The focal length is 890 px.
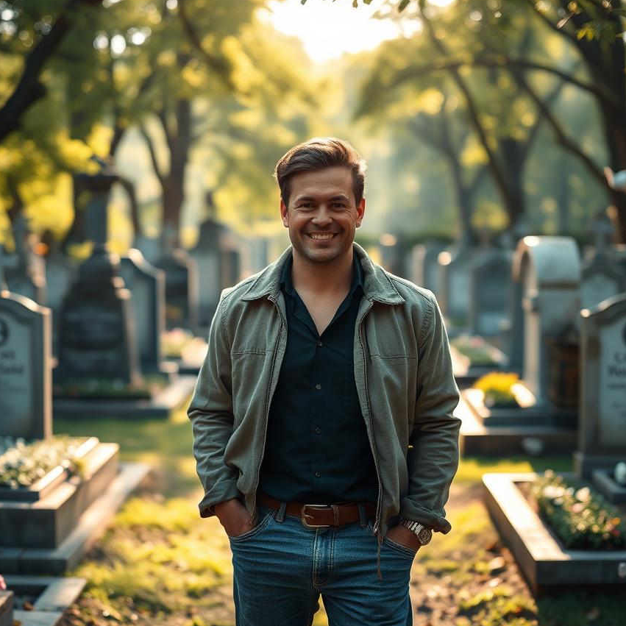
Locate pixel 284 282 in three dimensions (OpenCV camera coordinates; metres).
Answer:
(-0.10, -0.11, 3.25)

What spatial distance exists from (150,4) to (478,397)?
15328 mm

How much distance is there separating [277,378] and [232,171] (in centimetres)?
3362

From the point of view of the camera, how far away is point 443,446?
318cm

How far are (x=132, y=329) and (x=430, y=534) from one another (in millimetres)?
9628

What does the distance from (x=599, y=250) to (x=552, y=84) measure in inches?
812

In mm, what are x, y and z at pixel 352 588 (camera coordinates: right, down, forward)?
(136, 943, 3034)

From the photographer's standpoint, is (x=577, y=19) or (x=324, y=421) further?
(x=577, y=19)

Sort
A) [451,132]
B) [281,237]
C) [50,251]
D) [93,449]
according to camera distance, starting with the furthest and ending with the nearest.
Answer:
[281,237] → [451,132] → [50,251] → [93,449]

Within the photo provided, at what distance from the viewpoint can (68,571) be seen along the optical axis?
5.78 meters

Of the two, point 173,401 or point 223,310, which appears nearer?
point 223,310

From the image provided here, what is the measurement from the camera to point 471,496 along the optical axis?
7.71 metres

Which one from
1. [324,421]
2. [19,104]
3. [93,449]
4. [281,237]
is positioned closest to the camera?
[324,421]

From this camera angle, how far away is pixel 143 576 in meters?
6.04

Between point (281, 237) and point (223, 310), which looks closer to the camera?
point (223, 310)

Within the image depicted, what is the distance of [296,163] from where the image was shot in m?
3.08

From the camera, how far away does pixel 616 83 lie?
14506mm

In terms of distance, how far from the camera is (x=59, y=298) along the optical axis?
18.2 m

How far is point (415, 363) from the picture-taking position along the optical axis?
316cm

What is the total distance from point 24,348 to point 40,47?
5.64 meters

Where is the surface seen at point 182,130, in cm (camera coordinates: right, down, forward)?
(-392, -550, 2679)

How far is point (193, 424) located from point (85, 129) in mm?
14999

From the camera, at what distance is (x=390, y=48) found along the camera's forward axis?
20.2 meters
